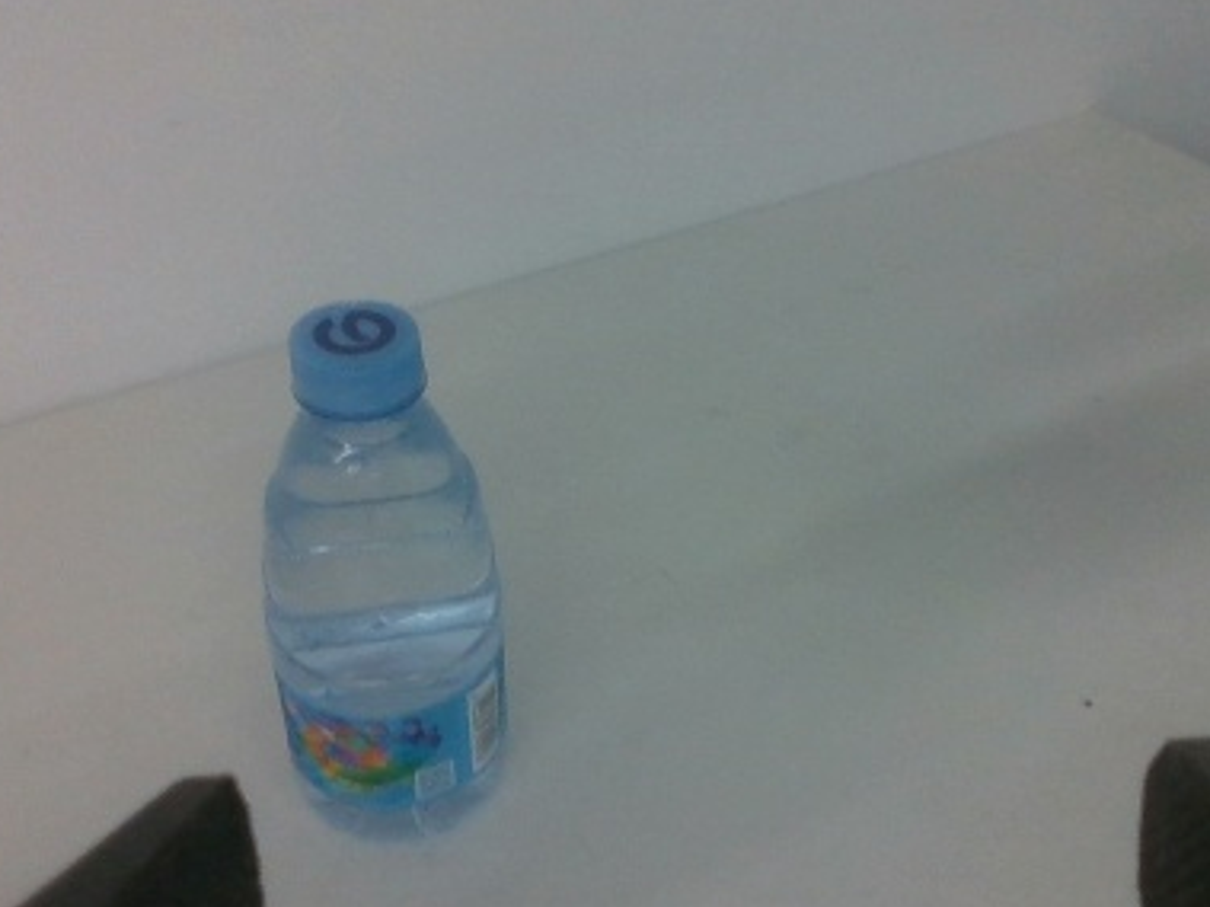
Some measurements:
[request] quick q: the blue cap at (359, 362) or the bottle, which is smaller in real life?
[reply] blue cap
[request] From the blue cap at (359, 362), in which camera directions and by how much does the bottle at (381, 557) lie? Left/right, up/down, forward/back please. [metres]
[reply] 0.001 right, 0.048 down, 0.022 forward
